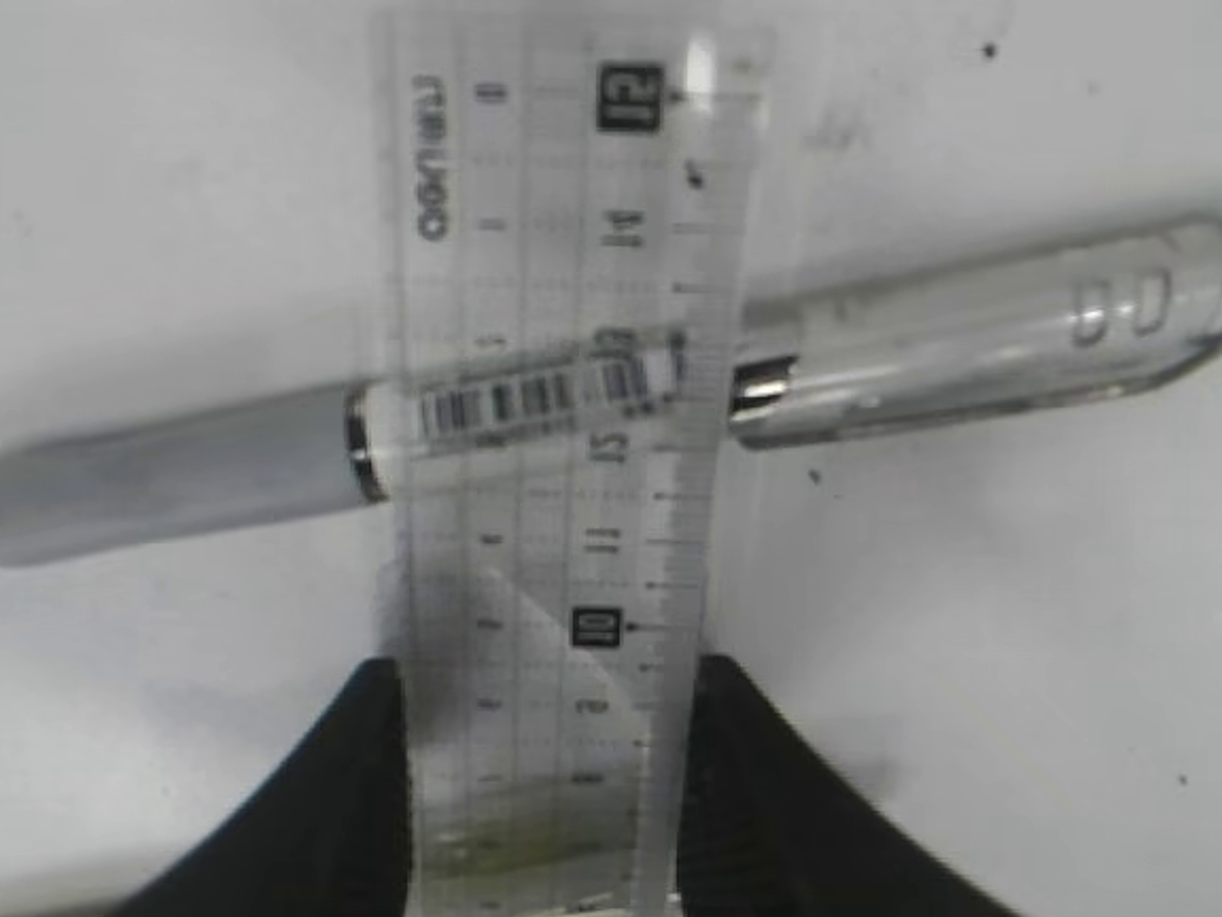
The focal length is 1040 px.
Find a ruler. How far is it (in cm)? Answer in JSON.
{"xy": [567, 158], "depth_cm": 9.2}
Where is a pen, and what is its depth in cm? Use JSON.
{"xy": [1093, 319], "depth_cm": 9.2}
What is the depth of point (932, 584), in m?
0.116
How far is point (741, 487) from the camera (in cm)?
11.0
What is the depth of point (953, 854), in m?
0.136
